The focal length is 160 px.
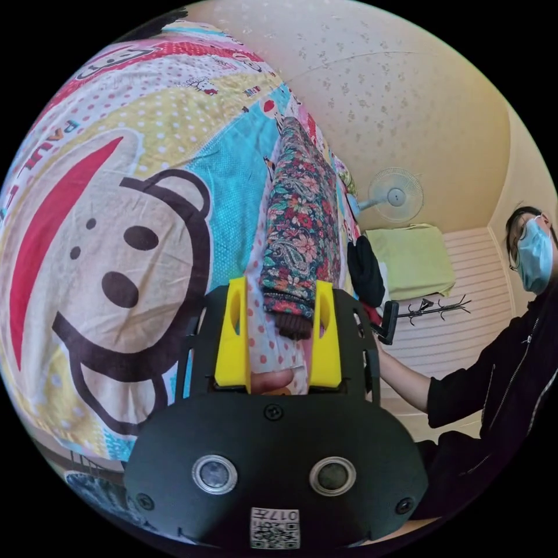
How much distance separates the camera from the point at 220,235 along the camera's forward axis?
0.499 ft

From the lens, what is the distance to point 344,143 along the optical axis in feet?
3.407

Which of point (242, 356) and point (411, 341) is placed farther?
point (411, 341)

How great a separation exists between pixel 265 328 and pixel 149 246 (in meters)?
0.139

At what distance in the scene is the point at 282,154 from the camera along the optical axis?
28.5cm

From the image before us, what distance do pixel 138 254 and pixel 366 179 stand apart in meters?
1.890

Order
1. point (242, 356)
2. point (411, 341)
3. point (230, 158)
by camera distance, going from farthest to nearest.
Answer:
point (411, 341)
point (230, 158)
point (242, 356)

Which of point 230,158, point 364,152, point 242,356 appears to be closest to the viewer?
point 242,356

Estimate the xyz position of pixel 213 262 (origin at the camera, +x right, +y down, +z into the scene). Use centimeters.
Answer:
(-6.3, -2.1, 14.4)

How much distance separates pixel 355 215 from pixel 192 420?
141.7 centimetres

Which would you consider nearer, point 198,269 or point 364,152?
point 198,269

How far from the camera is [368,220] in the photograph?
1837 mm

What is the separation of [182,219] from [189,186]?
0.127 ft

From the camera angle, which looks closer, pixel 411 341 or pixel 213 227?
pixel 213 227

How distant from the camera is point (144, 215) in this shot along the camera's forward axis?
86 mm

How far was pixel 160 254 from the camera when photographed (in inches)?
3.85

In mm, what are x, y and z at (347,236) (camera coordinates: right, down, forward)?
(326, -241, 753)

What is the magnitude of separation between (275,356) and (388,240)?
2.284 m

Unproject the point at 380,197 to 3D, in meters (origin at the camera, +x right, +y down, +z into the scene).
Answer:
(0.821, -0.726, 1.100)

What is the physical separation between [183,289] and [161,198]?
3.03 inches

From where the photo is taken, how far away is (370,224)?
6.240 feet

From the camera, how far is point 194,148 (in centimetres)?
12.8

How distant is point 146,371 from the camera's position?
2.82 inches
